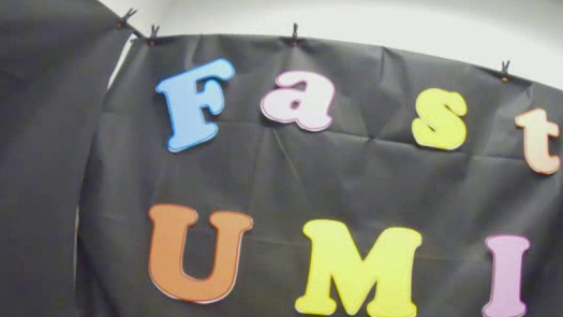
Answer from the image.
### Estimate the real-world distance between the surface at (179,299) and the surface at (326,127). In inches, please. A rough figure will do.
28 in

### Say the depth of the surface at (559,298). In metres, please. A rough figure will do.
0.74 m

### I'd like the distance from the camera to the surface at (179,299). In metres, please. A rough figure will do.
0.86 m

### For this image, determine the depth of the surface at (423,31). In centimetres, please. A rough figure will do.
130 cm

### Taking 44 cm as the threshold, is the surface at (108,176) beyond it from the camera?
yes

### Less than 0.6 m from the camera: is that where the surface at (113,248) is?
no

